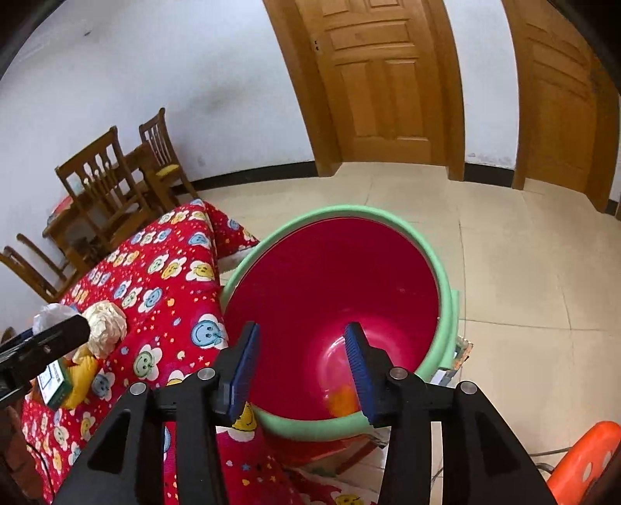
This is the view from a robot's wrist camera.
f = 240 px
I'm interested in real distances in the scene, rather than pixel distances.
The distance of pixel (413,184) from pixel (273,455) is about 146 centimeters.
Of pixel (167,137) and the red bin at (334,280), the camera is farther from pixel (167,137).
In camera coordinates, pixel (273,455) has a depth of 12 centimeters.
The distance of pixel (167,137) from the red bin at (334,280) is about 176 centimeters.
The estimated depth of pixel (463,154) from the camera is 105 centimeters.
Given pixel (425,155) and pixel (250,164), the farther one from the lens is pixel (250,164).
